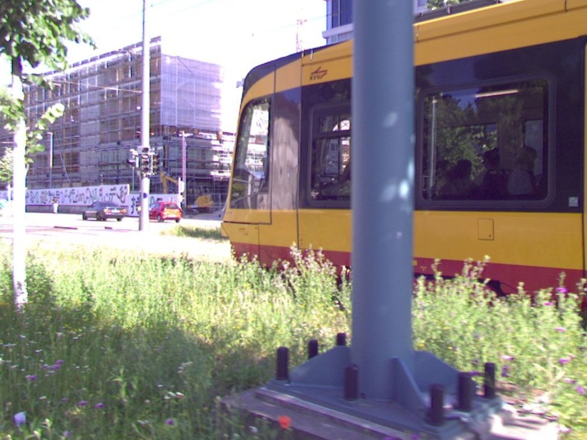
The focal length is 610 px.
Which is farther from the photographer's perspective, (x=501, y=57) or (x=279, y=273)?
(x=279, y=273)

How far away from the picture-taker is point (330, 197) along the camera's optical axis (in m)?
7.54

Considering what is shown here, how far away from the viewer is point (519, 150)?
234 inches

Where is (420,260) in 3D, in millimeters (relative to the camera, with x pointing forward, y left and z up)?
(6672, -1412, -436)

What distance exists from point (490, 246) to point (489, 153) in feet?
3.00

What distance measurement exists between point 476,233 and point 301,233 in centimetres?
251

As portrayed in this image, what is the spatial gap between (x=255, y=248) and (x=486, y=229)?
3565 millimetres

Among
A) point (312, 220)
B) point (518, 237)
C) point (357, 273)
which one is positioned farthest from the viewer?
point (312, 220)

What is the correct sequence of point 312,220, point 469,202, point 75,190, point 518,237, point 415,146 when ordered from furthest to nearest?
point 75,190
point 312,220
point 469,202
point 518,237
point 415,146

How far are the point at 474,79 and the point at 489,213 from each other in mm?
1376

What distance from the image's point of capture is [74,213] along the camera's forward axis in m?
70.8

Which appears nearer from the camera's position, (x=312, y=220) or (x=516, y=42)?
(x=516, y=42)

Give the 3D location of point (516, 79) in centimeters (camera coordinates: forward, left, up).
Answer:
(599, -228, 139)

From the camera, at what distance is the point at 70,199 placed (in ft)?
237

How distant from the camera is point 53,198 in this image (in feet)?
253

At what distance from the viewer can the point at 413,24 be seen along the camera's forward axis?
2955 millimetres

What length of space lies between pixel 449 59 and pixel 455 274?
223 centimetres

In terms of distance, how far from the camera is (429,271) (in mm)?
6581

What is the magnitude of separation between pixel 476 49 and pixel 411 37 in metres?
3.53

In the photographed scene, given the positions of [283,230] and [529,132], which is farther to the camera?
[283,230]

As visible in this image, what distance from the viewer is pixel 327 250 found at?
299 inches

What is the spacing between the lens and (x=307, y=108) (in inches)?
311

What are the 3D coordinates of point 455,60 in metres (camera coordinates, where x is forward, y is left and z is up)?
(6.31, -1.74, 1.65)
